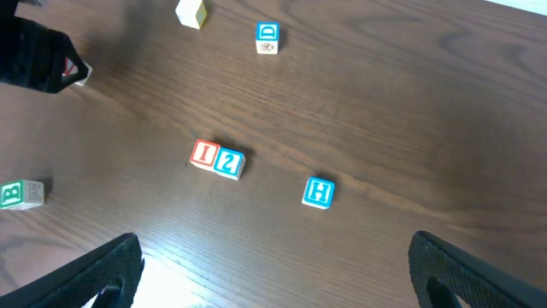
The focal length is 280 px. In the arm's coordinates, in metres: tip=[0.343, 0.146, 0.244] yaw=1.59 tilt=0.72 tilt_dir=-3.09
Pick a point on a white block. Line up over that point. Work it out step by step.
White block: at (197, 15)
Where the gripper would land: (277, 241)
Offset right in the picture ≈ -0.112 m
Offset up in the picture ≈ 0.305 m
Picture right, in the arm's axes = (cos(yaw), sin(yaw)) = (cos(1.59), sin(1.59)) = (-0.019, 1.000)
Picture up, in the arm's axes = (-sin(yaw), cos(yaw)) = (-1.000, -0.019)
Move = offset right × picture right + offset up × picture up = -0.112 × (-0.019, 1.000) + 0.305 × (-1.000, -0.019) = (-0.303, -0.118) m
Goal = tip + move = (0.343, 0.146) + (-0.303, -0.118) = (0.040, 0.028) m
Distance to move = √((-0.303)² + (-0.118)²) = 0.325 m
Already lined up (within 0.02 m)? 0.325 ≥ 0.02, so no
